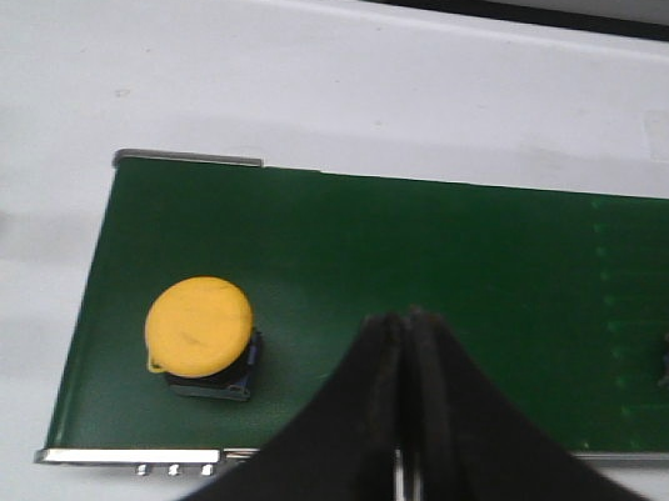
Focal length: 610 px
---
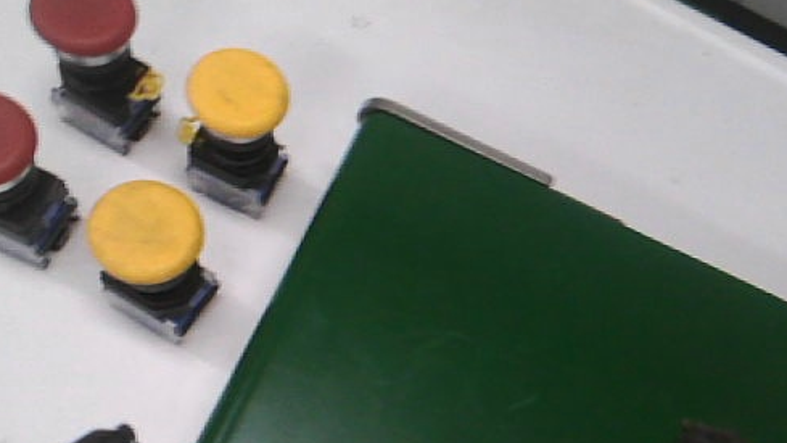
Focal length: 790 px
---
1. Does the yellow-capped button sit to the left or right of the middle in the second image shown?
Left.
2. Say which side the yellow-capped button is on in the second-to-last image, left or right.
Left.
